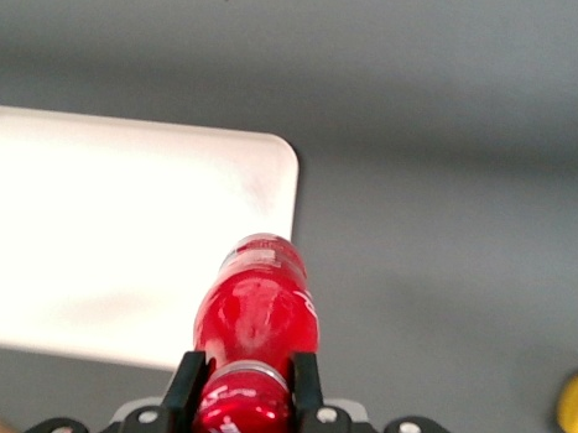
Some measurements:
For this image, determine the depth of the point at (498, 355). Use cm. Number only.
52.7

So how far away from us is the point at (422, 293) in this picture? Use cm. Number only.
52.6

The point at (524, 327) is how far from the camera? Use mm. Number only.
527

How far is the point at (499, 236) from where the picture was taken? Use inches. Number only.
20.7

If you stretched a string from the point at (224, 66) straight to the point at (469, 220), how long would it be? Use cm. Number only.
31.7

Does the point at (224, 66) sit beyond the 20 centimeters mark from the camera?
Yes

